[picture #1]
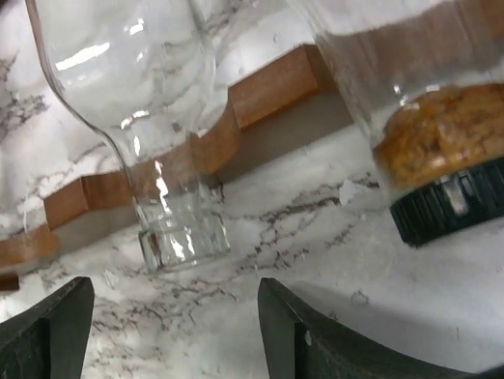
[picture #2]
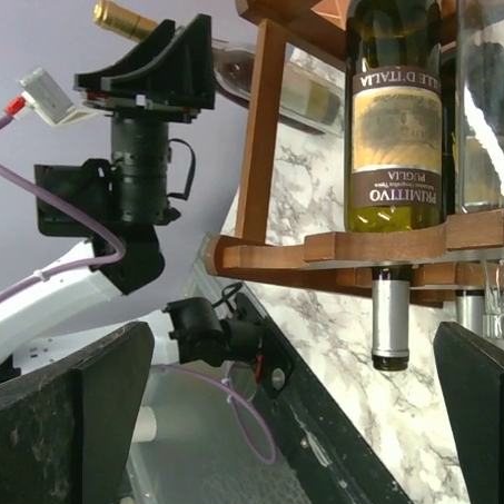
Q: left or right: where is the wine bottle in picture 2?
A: right
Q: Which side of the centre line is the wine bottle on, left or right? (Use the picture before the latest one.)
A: left
